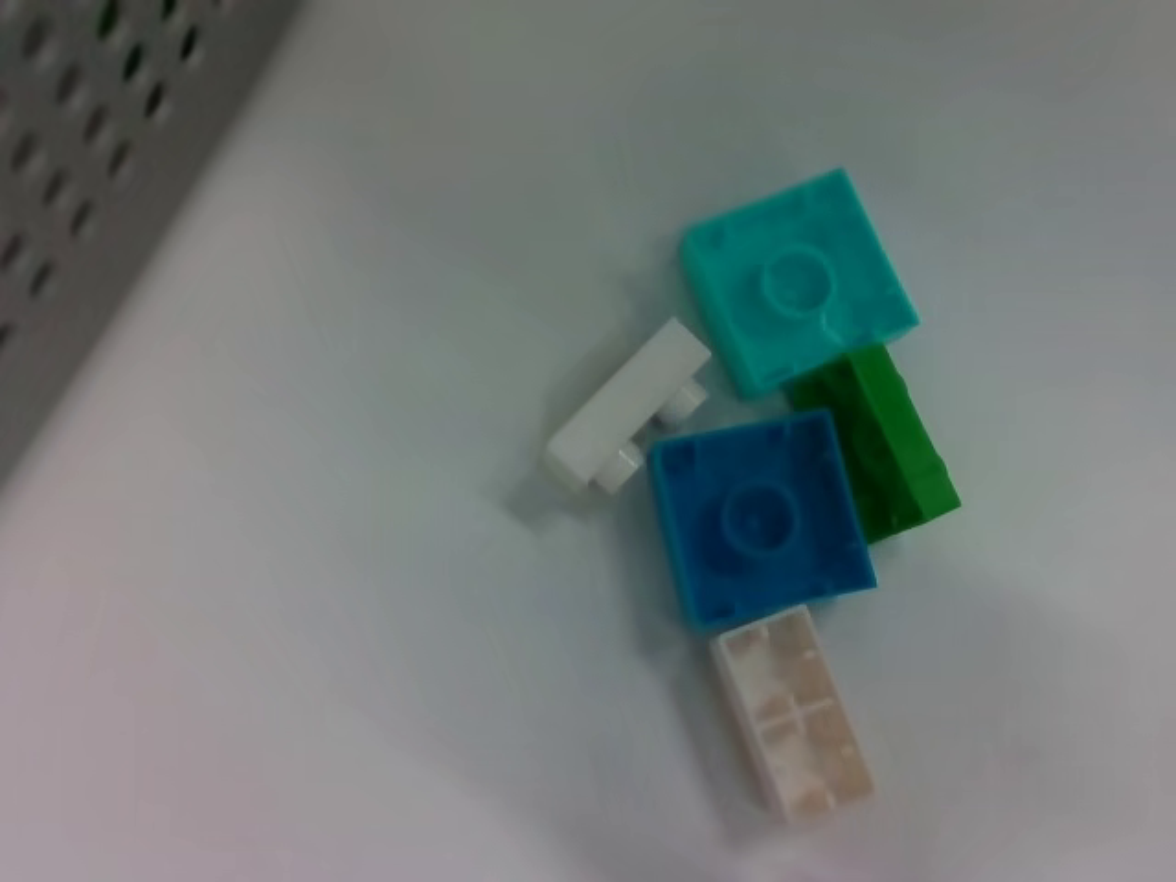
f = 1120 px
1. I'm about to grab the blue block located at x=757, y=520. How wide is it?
3.2 centimetres.
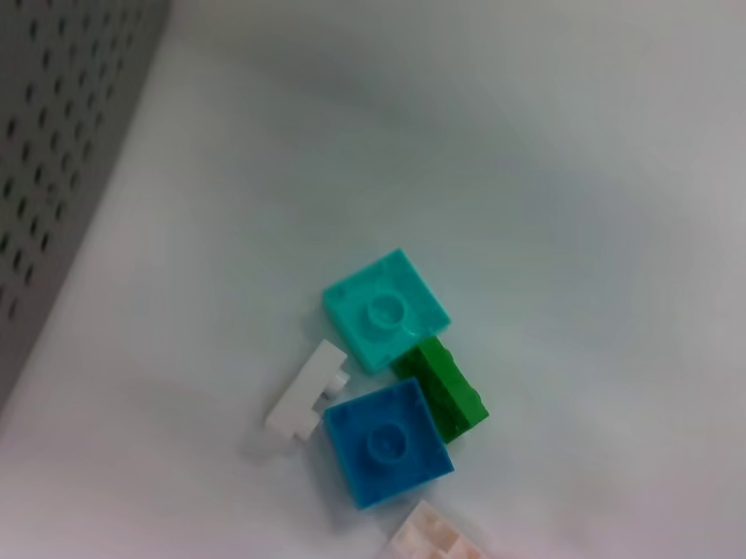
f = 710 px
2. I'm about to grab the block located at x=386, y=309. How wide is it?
3.4 centimetres.
